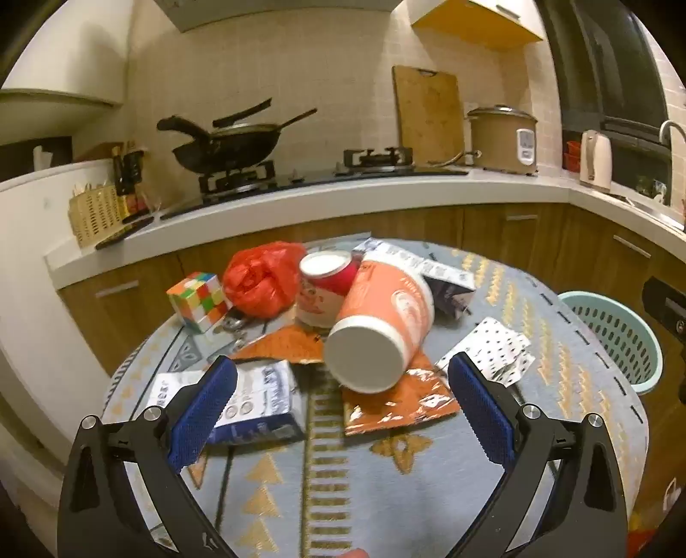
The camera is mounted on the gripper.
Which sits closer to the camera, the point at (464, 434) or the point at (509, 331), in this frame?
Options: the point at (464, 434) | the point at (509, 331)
the point at (464, 434)
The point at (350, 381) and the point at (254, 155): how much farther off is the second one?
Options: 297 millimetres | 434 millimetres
434 millimetres
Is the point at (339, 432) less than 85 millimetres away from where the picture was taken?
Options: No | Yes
No
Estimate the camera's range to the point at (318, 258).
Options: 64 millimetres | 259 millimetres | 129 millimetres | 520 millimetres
259 millimetres
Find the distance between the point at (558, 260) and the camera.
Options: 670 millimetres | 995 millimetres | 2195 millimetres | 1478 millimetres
670 millimetres
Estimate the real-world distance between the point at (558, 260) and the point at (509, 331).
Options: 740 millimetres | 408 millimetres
740 millimetres
